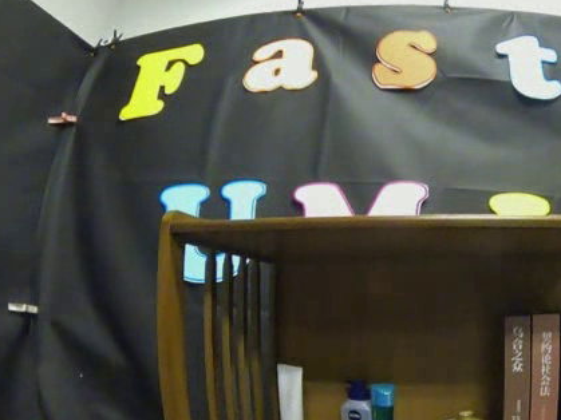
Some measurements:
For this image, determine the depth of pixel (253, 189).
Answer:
1.27 meters
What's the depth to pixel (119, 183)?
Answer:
1.37 meters
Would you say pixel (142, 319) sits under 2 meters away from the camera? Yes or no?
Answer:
Yes
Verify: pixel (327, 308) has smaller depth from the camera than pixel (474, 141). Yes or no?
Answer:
Yes
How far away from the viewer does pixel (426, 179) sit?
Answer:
1.16 meters
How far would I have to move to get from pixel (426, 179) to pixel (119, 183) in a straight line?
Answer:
0.95 meters
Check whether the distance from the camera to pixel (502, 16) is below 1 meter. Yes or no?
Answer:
No
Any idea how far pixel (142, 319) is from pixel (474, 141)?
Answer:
1.13 meters
